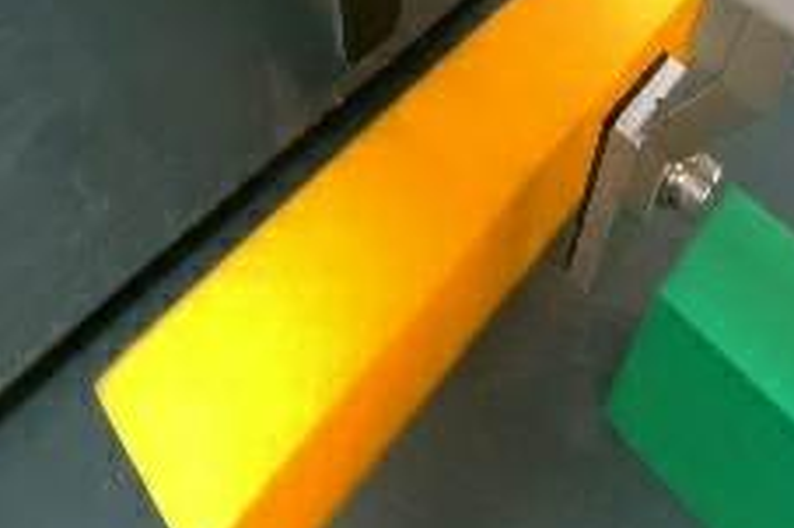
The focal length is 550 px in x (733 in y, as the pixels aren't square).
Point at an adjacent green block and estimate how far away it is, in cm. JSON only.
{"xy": [757, 382], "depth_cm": 9.7}
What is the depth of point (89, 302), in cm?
14.4
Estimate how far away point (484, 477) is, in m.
0.134
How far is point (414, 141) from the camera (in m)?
0.135
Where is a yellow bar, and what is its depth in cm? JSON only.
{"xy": [253, 410], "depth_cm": 10.3}
